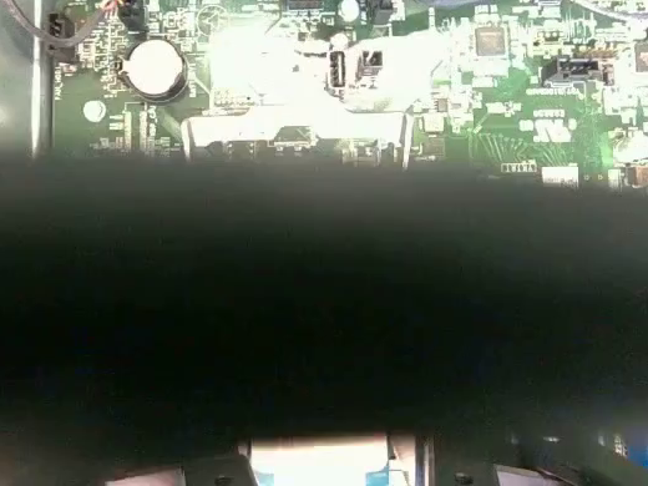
[request] camera to the coin battery distance pls
I need it in metres. Return JSON.
[reply] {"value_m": 0.177}
[request] Quick check: width of the coin battery? I need it in metres. Return JSON.
[reply] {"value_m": 0.022}
